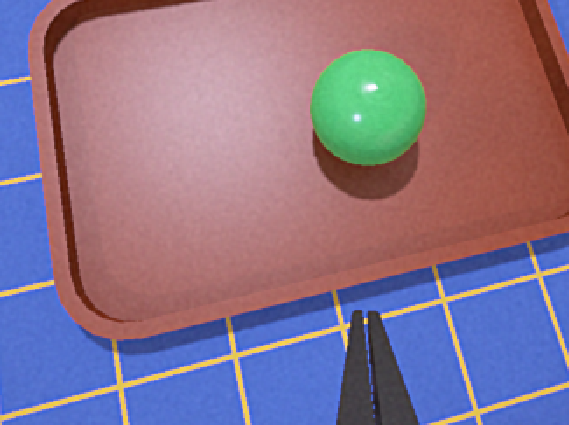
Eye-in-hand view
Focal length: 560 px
In the approach direction, what's the distance between the fingertips and the ball seen at <368, 107> (inches)? Roughly is fine. Leave out the unit. 3
in the cam frame, jaws up or down toward the ball seen at <368, 107> up
Wrist camera view: which way, up or down, to aim the gripper at the spot at <307, 380>? down
Tell me whether the jaws would still fall short of the tray seen at <237, 154> once pushed 7.4 inches along their axis. Reply YES or NO. NO
